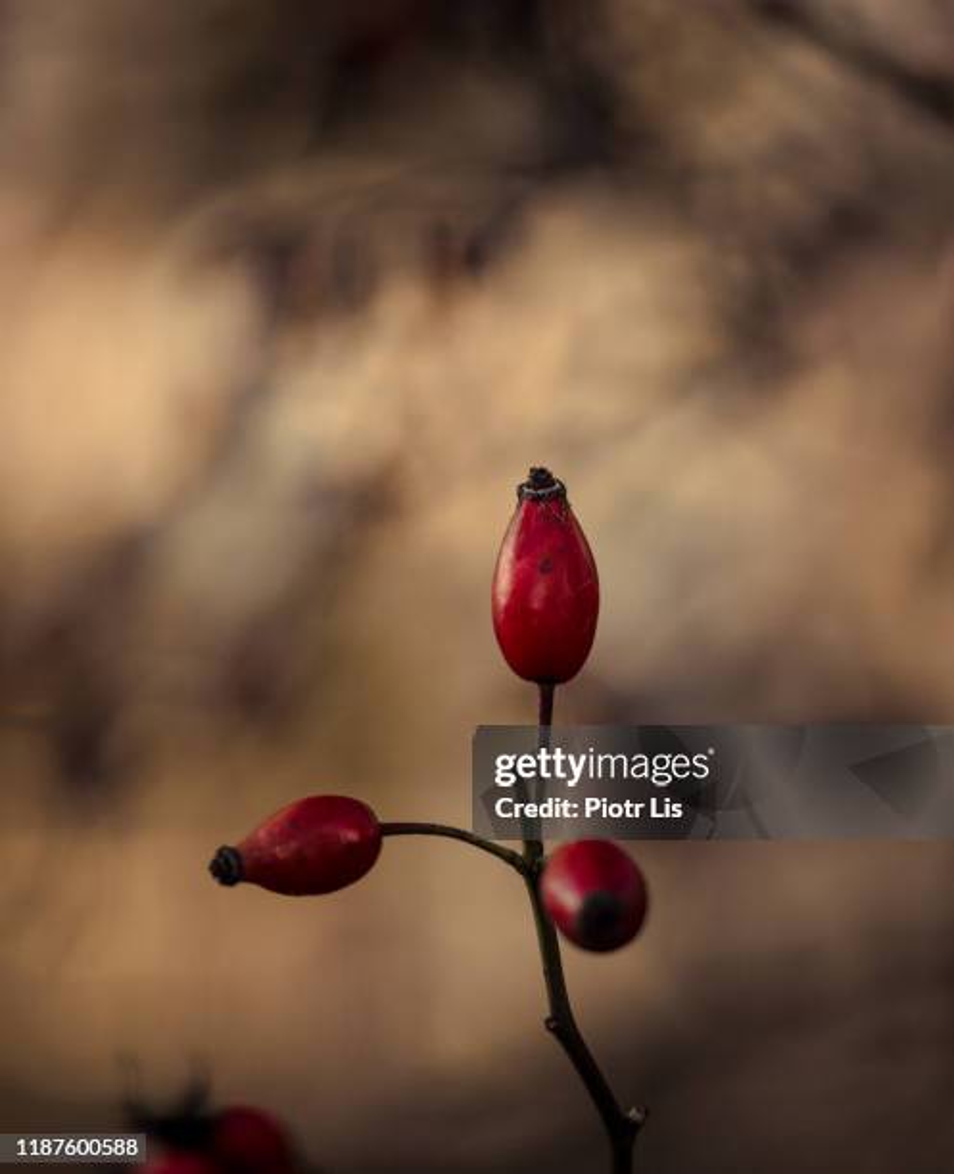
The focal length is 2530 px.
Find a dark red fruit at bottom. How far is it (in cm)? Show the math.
Location: (306, 848)
Opposite edges: (212, 873), (379, 827)
Size in pixels = √((379 − 212)² + (873 − 827)²) = 173 px
True size ≈ 1.8 cm
Distance = focal length × true size / size in pixels = 2530 × 1.8 / 173 = 26.3 cm
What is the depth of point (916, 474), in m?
0.342
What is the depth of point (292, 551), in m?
0.342
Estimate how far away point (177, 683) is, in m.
0.340
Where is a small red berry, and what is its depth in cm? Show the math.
Location: (546, 586)
Opposite edges: (542, 469), (548, 683)
Size in pixels = √((548 − 542)² + (683 − 469)²) = 214 px
True size ≈ 2.3 cm
Distance = focal length × true size / size in pixels = 2530 × 2.3 / 214 = 27.2 cm
